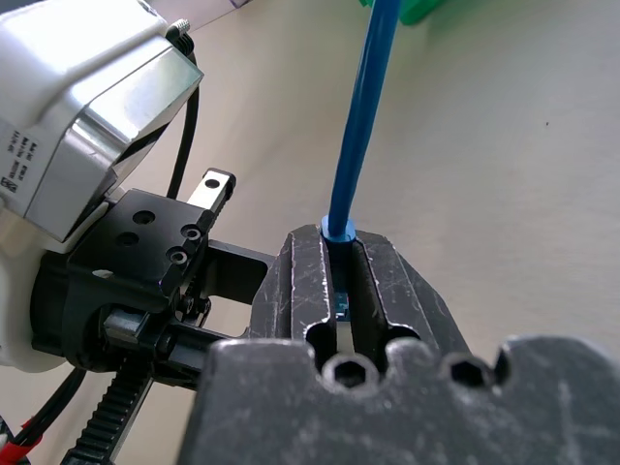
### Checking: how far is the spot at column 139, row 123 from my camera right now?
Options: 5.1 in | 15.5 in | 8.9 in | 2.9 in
2.9 in

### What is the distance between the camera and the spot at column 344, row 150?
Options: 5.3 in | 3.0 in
3.0 in

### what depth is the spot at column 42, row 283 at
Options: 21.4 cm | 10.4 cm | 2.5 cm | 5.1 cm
10.4 cm

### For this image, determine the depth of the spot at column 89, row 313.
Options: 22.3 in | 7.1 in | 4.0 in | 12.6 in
4.0 in

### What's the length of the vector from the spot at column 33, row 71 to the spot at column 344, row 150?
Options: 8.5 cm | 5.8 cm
5.8 cm

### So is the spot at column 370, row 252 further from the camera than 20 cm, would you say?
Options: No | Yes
No

